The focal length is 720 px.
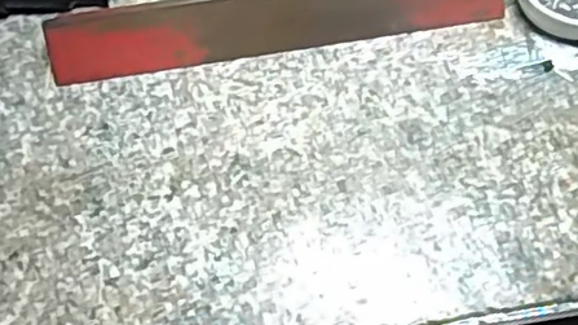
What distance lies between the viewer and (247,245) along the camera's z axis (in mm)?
364

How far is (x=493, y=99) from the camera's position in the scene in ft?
1.294

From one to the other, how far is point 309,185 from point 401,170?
49 millimetres

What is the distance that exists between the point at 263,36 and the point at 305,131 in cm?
6.4

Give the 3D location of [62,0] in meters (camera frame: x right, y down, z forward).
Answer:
(-0.133, -0.095, 0.430)

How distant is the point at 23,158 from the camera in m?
0.394

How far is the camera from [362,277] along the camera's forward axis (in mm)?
353

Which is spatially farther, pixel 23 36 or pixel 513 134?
pixel 23 36

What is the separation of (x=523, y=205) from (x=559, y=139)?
0.151 feet

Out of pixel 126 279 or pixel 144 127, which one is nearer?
pixel 126 279

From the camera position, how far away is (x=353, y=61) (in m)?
0.411

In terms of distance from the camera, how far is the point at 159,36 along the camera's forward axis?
0.410m

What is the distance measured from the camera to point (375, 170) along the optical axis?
1.242ft

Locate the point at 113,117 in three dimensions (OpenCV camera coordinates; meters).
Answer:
(-0.096, -0.025, 0.402)

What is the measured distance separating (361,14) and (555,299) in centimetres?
18.7

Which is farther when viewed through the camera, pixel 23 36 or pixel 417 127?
pixel 23 36

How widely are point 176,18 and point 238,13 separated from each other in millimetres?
35

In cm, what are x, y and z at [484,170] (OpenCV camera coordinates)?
(10.2, 0.4, 37.5)

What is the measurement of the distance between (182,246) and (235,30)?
0.127 m

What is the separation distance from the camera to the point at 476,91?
1.304 feet

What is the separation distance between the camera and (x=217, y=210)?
37.3 cm
